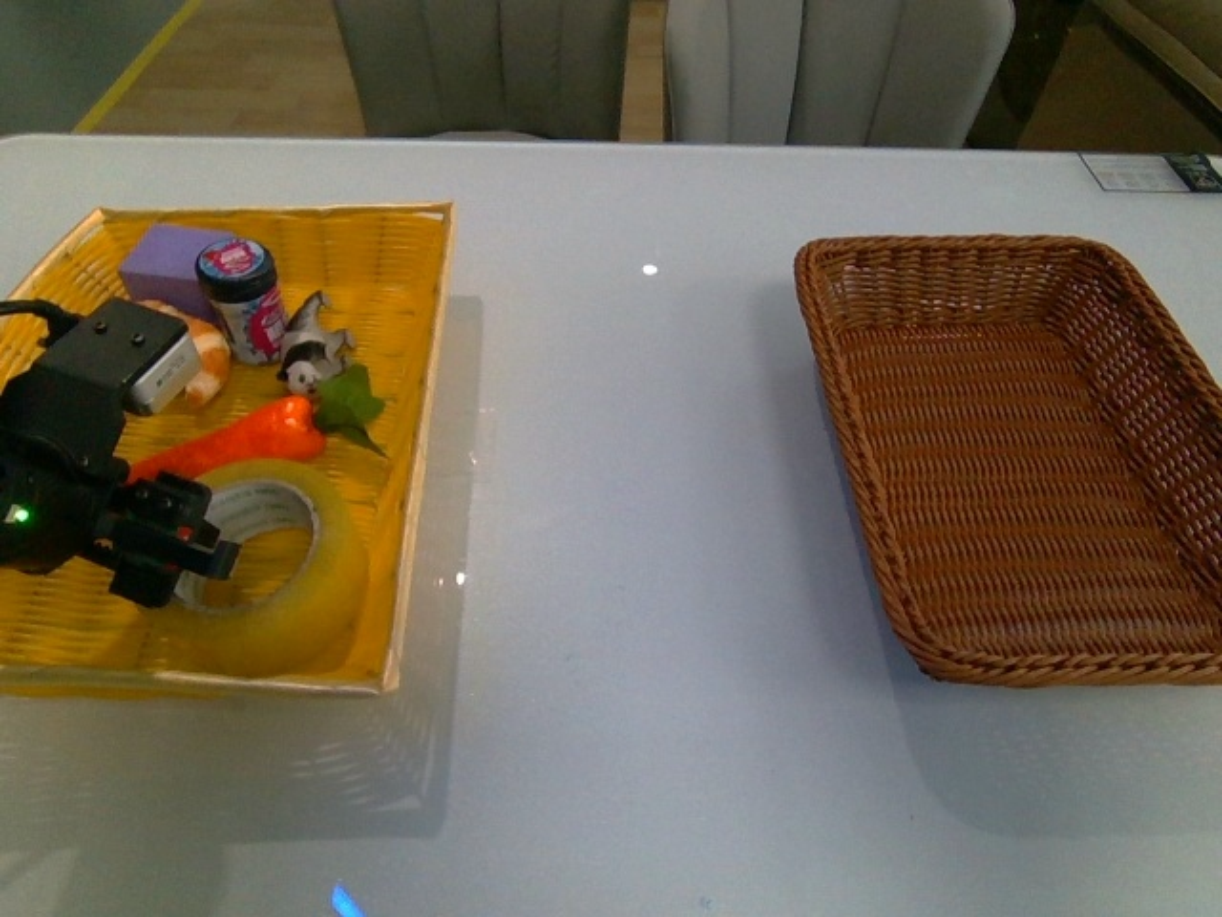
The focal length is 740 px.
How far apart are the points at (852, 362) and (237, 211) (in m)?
0.484
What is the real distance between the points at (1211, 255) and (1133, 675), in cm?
61.6
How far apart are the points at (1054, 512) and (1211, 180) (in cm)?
53.6
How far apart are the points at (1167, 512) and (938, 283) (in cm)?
22.5
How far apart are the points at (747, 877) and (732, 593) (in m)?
0.155
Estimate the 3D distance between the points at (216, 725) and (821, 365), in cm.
41.1
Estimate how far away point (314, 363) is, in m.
0.516
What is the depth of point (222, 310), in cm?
52.5
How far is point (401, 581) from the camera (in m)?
0.380
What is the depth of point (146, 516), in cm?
34.5
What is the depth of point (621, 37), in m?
1.128
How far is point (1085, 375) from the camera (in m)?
0.554
